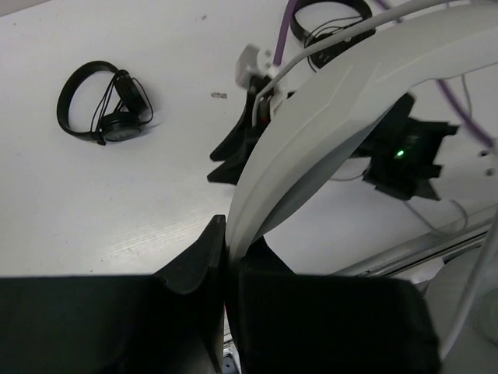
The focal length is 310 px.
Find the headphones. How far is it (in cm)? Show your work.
Position in the image: (118, 126)
Edge pixels: (91, 139), (122, 70)
Apparent span = √((122 - 91)² + (139 - 70)²) = 76 px
Actual span ≈ 13.4 cm
Distance from the camera = focal length × actual span / apparent span = 310 × 13.4 / 76 = 54.7 cm
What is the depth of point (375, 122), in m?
0.078
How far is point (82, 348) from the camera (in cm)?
2.9
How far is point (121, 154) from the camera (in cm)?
56.6
